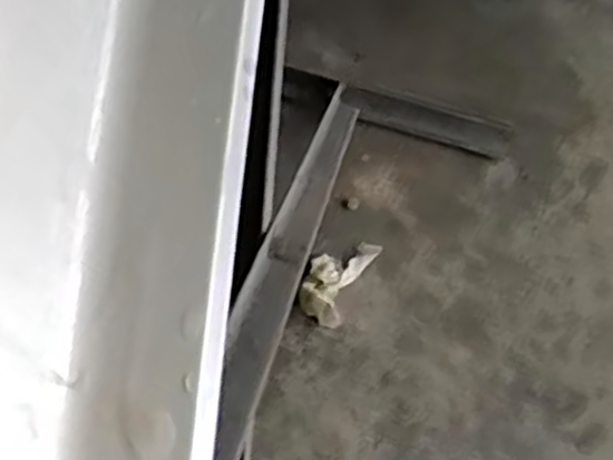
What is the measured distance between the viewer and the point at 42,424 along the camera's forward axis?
207 mm

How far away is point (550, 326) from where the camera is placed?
1.32 meters

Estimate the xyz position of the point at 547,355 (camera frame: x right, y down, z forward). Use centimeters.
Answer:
(40.0, 20.8, 130.4)

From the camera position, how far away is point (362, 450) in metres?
1.28

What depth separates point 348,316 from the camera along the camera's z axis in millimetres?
1355

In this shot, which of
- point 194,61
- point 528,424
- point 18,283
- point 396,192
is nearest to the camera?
point 18,283

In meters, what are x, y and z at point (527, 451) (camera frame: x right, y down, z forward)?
(0.354, 0.354, 1.252)

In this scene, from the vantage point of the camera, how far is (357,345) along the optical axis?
4.355ft

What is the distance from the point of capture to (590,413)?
1.25m

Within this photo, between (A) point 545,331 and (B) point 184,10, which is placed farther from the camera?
(A) point 545,331

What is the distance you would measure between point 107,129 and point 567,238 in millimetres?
1248

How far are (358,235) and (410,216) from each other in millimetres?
97

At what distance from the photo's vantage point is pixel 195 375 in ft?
0.73

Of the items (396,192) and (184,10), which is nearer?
(184,10)

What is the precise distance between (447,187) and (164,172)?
1221 mm

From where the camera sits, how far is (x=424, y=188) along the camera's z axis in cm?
140.8

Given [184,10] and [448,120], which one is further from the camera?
[448,120]

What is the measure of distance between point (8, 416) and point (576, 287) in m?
1.30

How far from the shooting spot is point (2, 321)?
201mm

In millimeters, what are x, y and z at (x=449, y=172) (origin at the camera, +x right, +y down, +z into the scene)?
(255, -102, 1424)

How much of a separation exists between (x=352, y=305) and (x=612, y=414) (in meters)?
0.46

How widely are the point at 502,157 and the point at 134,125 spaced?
4.022ft

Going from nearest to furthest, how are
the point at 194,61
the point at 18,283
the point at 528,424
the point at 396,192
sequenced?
the point at 18,283, the point at 194,61, the point at 528,424, the point at 396,192
